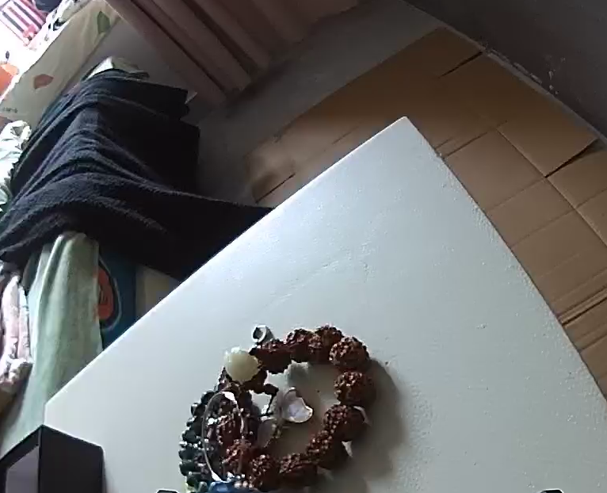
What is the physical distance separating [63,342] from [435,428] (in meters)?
0.498

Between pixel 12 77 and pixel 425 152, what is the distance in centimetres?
196.7

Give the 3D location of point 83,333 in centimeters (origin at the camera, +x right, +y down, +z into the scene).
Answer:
(-28.9, 9.9, 58.7)

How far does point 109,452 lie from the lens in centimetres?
33.0

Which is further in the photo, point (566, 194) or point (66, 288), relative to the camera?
point (566, 194)

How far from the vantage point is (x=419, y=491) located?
0.184 metres

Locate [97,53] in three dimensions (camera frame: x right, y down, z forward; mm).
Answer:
(-696, -689, 1471)

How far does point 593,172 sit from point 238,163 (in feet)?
3.108

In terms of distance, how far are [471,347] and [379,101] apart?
1.045 meters

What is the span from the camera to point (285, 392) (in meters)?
0.260

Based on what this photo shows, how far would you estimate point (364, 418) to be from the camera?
0.725 ft

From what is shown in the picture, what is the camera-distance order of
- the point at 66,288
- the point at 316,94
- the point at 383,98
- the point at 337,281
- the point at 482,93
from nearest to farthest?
the point at 337,281 < the point at 66,288 < the point at 482,93 < the point at 383,98 < the point at 316,94

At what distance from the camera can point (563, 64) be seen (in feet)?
2.374

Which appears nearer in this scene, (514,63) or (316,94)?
(514,63)

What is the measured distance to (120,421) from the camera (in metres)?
0.342

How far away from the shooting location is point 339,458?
21.7cm

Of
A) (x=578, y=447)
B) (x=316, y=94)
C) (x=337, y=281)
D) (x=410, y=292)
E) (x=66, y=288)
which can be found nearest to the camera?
(x=578, y=447)

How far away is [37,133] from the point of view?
1168 mm

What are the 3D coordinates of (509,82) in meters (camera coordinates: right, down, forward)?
(0.422, -0.374, 0.949)

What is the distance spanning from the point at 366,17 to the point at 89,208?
1.142 meters

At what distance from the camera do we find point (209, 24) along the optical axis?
4.650 ft

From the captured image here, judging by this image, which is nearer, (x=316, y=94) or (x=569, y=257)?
(x=569, y=257)

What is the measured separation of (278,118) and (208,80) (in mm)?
326
